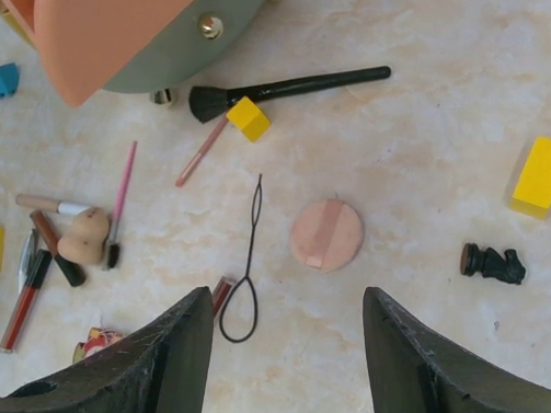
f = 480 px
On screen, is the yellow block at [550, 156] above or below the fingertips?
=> Above
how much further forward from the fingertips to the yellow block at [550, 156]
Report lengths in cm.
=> 16.8
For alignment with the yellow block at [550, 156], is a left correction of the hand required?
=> No
